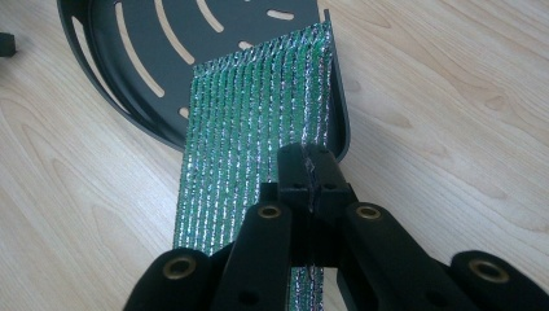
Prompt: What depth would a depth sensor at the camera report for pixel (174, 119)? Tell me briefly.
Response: I'd say 24.2 centimeters.

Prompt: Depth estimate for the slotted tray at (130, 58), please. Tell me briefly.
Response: That's 26.2 centimeters.

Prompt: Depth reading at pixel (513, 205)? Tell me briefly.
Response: 20.4 centimeters.

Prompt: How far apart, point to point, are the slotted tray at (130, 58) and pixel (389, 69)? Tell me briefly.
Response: Approximately 23.3 centimeters.

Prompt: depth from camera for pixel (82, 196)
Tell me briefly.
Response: It's 23.6 centimeters away.

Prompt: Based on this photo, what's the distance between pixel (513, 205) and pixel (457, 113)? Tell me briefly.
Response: Looks like 7.8 centimeters.

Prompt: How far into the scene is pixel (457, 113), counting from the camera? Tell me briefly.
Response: That's 22.3 centimeters.

